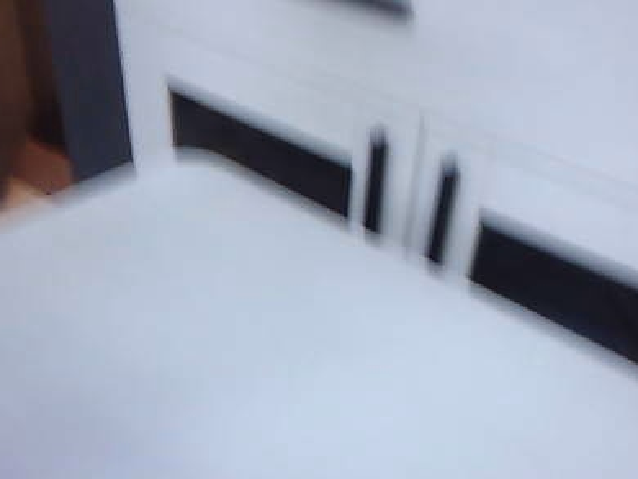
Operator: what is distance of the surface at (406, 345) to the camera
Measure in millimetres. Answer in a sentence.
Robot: The range from the camera to the surface at (406, 345) is 587 mm.
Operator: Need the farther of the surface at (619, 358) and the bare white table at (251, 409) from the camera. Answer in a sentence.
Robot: Between the surface at (619, 358) and the bare white table at (251, 409), the more distant from the lens is the surface at (619, 358).
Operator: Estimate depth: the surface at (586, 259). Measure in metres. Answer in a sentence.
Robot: The camera is separated from the surface at (586, 259) by 0.605 m.
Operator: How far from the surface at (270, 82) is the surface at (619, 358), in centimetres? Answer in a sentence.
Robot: Measured point to point, the surface at (619, 358) and the surface at (270, 82) are 42.0 cm apart.
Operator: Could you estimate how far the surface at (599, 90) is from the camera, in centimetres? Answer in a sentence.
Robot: Measured from the camera, the surface at (599, 90) is 53.5 cm away.
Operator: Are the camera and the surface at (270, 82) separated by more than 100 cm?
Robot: nope
